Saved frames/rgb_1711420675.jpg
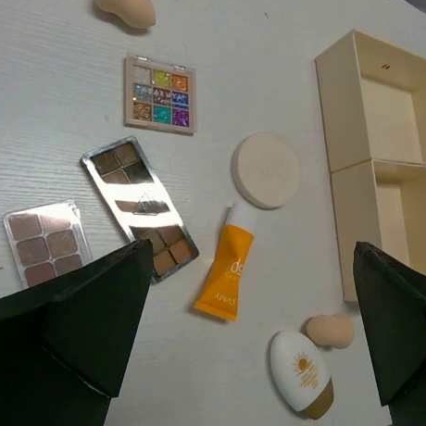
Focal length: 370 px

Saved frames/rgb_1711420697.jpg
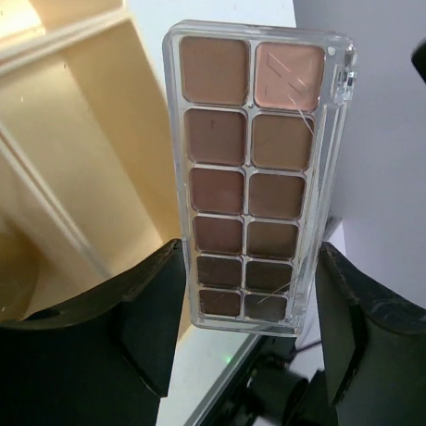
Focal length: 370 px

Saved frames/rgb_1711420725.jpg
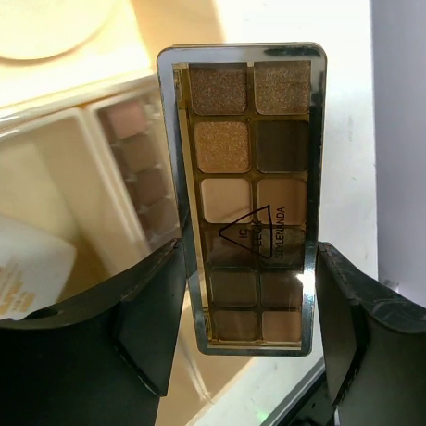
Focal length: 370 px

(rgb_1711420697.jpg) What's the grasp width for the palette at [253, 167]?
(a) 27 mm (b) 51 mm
(b) 51 mm
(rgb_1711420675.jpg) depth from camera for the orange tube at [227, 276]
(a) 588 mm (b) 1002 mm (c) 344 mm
(c) 344 mm
